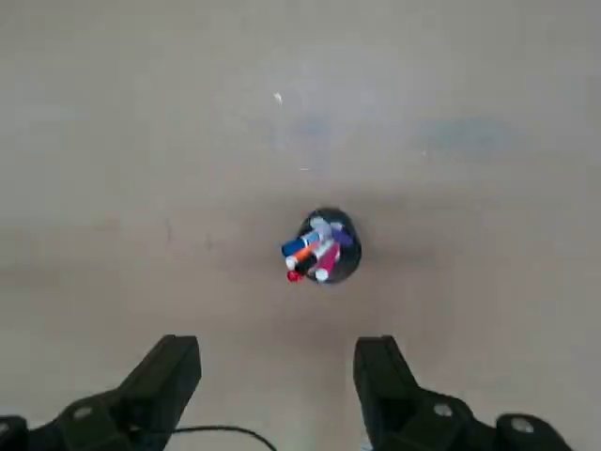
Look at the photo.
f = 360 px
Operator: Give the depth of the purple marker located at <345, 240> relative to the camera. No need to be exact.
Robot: 0.51 metres
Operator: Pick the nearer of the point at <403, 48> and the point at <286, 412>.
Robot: The point at <403, 48>
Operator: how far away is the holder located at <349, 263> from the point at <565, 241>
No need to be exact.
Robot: 0.33 metres
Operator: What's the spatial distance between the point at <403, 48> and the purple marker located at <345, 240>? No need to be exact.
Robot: 0.28 metres
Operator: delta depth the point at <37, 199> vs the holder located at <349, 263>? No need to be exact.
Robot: 0.08 metres
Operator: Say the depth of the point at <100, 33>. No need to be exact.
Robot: 0.53 metres
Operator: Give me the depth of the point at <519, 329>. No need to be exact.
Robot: 0.57 metres
